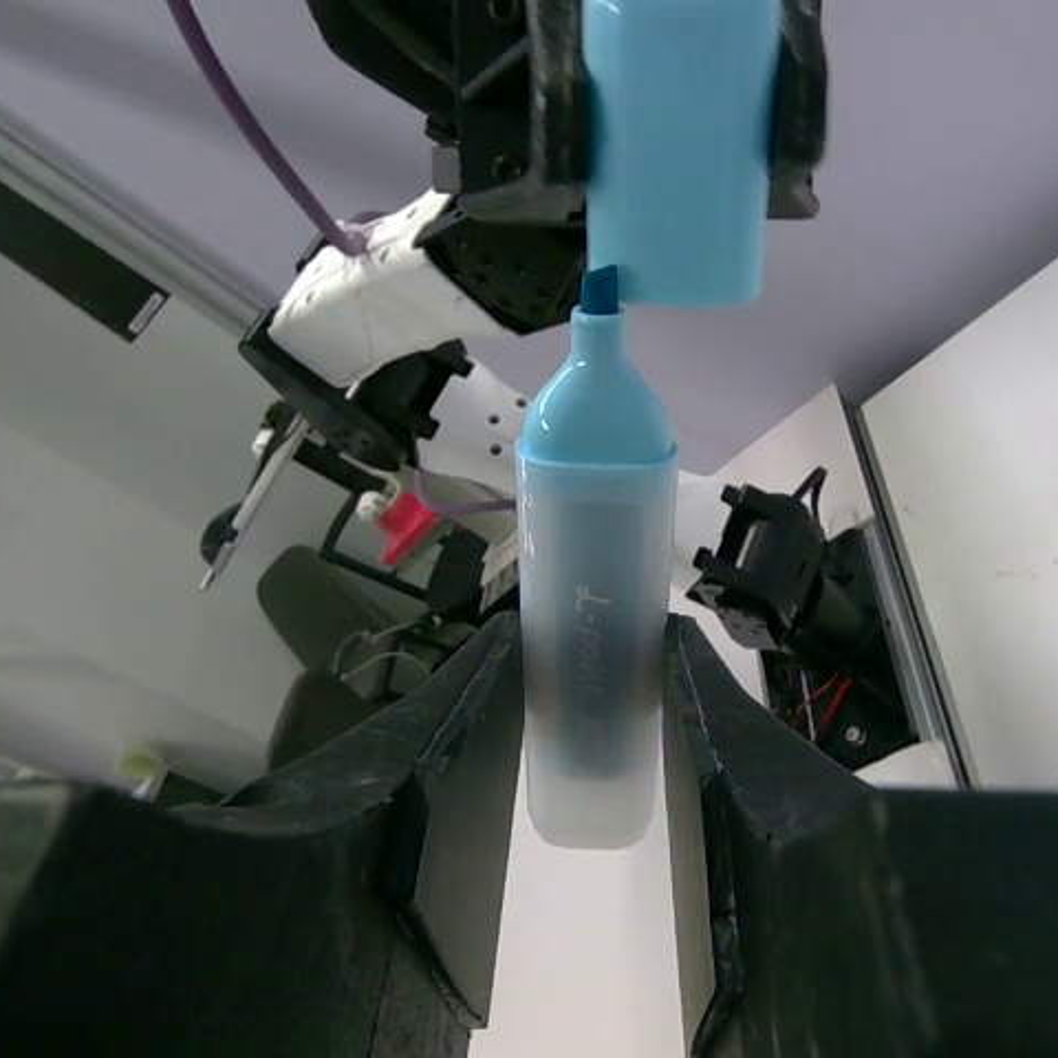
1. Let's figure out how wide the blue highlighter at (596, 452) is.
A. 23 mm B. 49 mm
A. 23 mm
